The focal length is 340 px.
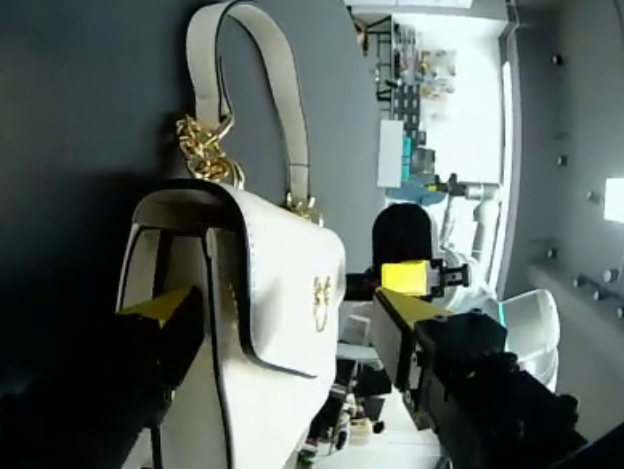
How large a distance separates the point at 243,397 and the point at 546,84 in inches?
243.24

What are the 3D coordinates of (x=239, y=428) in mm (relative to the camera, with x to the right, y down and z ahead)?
(-22, 64, 97)

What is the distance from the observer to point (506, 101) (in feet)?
15.65

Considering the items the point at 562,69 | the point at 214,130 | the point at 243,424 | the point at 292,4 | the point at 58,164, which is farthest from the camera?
the point at 562,69

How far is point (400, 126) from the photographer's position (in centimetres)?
157.6

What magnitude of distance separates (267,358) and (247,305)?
0.073 feet

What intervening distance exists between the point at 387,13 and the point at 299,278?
18.173 feet

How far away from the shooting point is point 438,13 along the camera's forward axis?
4.17 m

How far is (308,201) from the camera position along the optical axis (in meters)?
0.29

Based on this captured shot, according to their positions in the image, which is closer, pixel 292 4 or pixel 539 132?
pixel 292 4

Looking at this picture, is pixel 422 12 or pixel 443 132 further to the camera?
pixel 443 132

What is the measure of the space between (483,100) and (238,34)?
5.94 meters

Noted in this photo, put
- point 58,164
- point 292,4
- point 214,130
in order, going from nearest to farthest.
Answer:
point 58,164, point 214,130, point 292,4

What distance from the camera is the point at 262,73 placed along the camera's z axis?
0.21 m

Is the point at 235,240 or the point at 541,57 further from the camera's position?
the point at 541,57

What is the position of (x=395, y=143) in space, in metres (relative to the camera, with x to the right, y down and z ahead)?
(0.414, -0.432, 1.589)

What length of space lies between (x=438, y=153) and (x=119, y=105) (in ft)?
18.49

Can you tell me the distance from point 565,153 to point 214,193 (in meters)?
6.11

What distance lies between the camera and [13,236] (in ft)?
0.22

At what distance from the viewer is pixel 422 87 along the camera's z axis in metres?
5.06

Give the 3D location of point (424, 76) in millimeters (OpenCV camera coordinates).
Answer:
(1937, -2556, 5024)

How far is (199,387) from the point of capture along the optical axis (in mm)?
93

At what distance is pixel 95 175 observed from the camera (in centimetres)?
9.4
